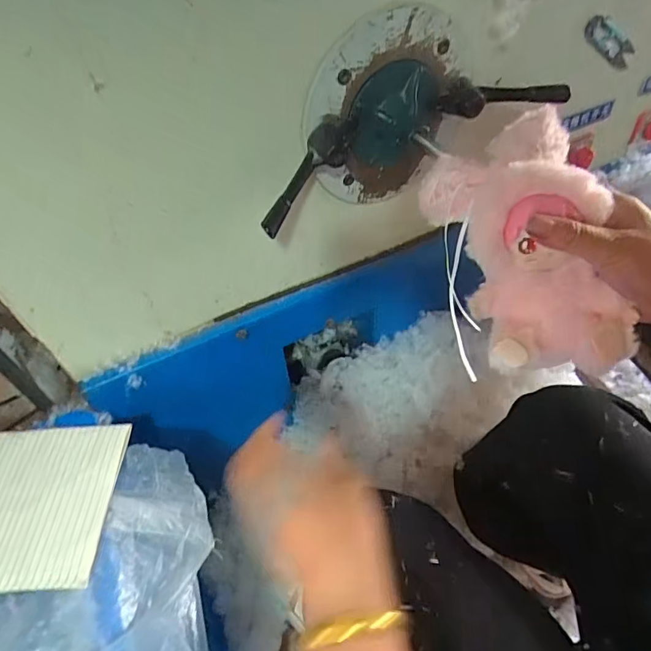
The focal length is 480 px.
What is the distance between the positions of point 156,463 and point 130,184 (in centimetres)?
31.0

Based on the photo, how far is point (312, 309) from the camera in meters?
0.627

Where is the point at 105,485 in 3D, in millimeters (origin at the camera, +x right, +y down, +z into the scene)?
(-230, 167, 498)

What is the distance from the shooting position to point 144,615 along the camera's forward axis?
439 millimetres

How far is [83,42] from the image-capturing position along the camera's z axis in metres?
0.344

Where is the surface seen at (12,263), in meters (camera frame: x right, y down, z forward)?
(-0.283, -0.056, 0.430)

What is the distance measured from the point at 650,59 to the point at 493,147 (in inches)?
15.71

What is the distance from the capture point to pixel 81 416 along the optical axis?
1.866ft

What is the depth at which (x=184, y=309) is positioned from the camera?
565mm

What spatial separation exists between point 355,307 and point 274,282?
0.459 feet

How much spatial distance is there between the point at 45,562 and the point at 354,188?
1.595 ft

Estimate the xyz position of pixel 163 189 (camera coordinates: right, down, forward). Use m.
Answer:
(-0.152, -0.127, 0.446)

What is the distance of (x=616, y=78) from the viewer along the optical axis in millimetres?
625

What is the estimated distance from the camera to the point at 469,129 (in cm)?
53.7

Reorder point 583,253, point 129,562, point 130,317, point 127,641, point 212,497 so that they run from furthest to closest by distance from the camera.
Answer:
point 212,497
point 130,317
point 129,562
point 127,641
point 583,253

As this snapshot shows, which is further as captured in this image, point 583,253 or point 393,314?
point 393,314

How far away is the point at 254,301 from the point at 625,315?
39.8cm

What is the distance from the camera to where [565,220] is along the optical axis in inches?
12.75

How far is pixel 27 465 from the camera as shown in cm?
51.4

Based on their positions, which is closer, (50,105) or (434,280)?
(50,105)

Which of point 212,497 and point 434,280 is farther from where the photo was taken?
point 212,497

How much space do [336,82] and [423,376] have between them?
44.5cm

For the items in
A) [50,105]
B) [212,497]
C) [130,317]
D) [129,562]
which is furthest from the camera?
[212,497]
